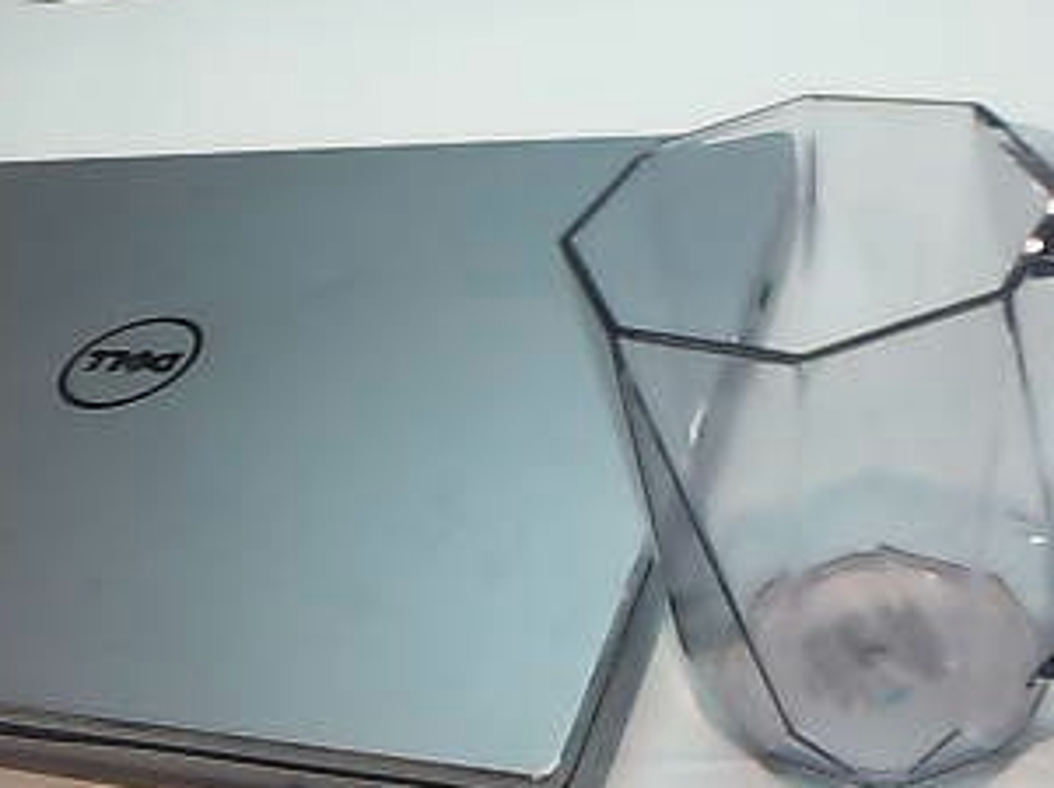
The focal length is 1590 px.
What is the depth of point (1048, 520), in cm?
26.0
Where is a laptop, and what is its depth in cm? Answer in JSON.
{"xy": [99, 457], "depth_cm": 39.5}
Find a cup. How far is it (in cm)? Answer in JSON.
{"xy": [884, 457], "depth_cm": 23.9}
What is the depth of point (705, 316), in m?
0.301
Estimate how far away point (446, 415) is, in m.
0.375
